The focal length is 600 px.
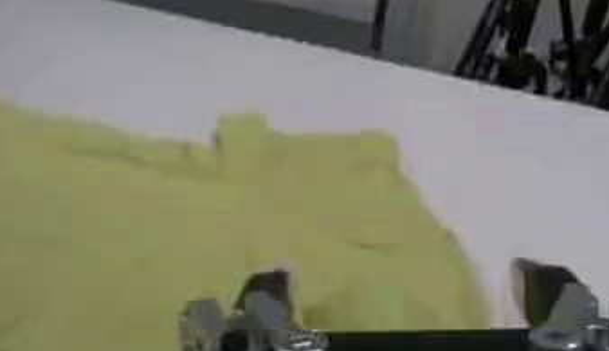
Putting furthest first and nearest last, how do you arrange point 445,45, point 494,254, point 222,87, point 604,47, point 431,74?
point 445,45 > point 604,47 > point 431,74 > point 222,87 > point 494,254

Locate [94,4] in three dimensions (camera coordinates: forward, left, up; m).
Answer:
(0.716, 0.235, 0.196)

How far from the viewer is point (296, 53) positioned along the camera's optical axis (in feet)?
2.119

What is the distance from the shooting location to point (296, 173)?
1.427ft

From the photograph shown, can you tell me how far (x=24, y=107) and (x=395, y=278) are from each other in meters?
0.321

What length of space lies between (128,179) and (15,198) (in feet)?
0.212

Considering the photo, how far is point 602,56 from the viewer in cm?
111.1

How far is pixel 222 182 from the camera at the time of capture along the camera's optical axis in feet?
1.381

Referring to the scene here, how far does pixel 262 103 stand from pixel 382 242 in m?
0.209

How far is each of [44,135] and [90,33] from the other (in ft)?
0.720

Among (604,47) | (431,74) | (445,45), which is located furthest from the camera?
(445,45)

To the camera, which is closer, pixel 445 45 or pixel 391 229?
pixel 391 229

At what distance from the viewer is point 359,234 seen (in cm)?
37.9

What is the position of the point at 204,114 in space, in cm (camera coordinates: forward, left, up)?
(50.6, 7.9, 5.1)

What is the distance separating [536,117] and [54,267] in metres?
0.440

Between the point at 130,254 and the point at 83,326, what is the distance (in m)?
0.055

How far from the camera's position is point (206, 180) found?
42.2 centimetres

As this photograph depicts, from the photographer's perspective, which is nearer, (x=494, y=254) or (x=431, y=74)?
(x=494, y=254)

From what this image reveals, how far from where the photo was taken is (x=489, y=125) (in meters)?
0.542

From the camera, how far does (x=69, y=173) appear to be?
1.365 feet

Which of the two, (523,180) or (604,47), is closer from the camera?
(523,180)

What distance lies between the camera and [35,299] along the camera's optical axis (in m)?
0.318

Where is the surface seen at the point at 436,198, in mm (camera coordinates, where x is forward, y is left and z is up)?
(426, -97, -17)
